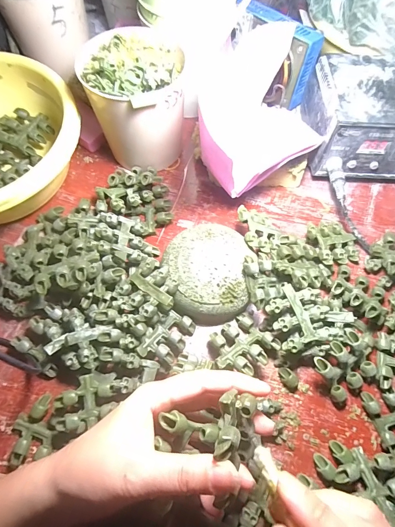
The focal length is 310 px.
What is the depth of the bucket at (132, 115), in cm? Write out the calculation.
Endpoints: (128, 26), (128, 169)
Physical size ≈ 17.3 cm
Size in the image = 169 - 26 = 143 px
Depth = focal length · physical size / size in the image = 310 · 17.3 / 143 = 37.5 cm
